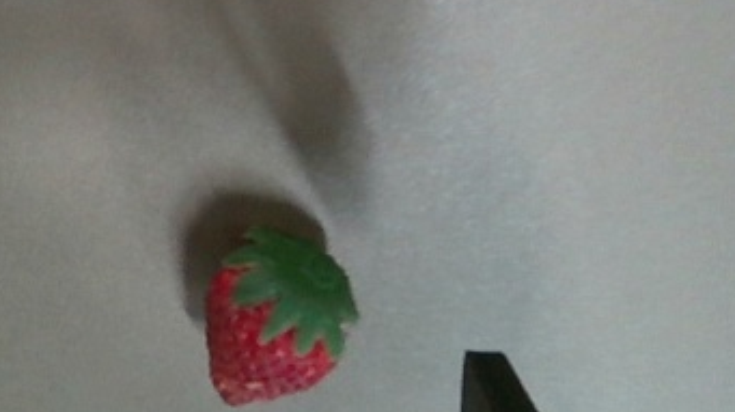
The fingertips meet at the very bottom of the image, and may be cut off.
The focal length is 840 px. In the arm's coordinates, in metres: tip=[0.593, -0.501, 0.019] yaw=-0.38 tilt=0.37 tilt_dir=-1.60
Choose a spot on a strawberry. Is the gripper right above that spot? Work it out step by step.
Strawberry: at (279, 300)
Where the gripper would land: (216, 390)
Error right in the image ≈ 0.013 m
Error up in the image ≈ 0.020 m
Image right, in the arm's axes = (cos(yaw), sin(yaw)) = (cos(-0.38), sin(-0.38)) = (0.929, -0.371)
Image up, in the arm's axes = (-sin(yaw), cos(yaw)) = (0.371, 0.929)
Move = error right × image right + error up × image up = 0.013 × (0.929, -0.371) + 0.020 × (0.371, 0.929) = (0.019, 0.014) m
New position = tip + move = (0.593, -0.501) + (0.019, 0.014) = (0.612, -0.487) m
Length of the move = √(0.019² + 0.014²) = 0.024 m
Lined up (within 0.02 m)? 0.024 ≥ 0.02, so no
